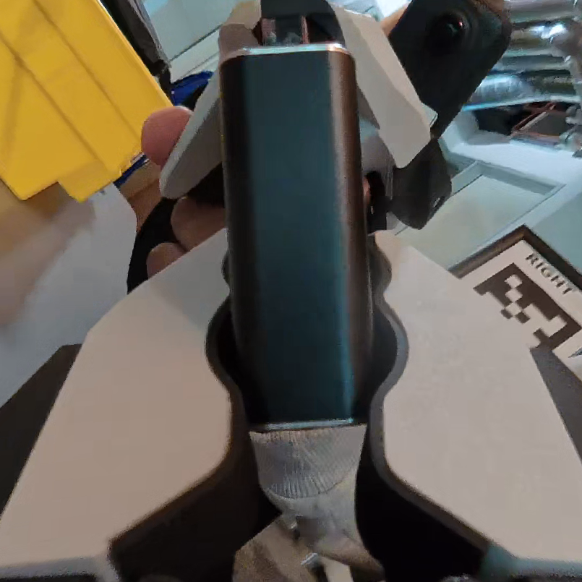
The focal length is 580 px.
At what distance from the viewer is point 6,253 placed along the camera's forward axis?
0.931 feet

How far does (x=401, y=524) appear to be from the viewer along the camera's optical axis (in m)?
0.070

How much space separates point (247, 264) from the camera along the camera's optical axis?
0.298 feet

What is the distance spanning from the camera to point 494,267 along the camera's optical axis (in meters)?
0.940

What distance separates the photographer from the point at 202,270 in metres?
0.113

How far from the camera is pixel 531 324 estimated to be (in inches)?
34.59

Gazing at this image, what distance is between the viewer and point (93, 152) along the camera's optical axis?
33.5 centimetres

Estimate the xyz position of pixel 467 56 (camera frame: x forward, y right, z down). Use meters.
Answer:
(0.242, 0.076, -0.100)

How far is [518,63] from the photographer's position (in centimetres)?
322.6

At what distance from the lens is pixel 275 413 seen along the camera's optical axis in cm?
9.1
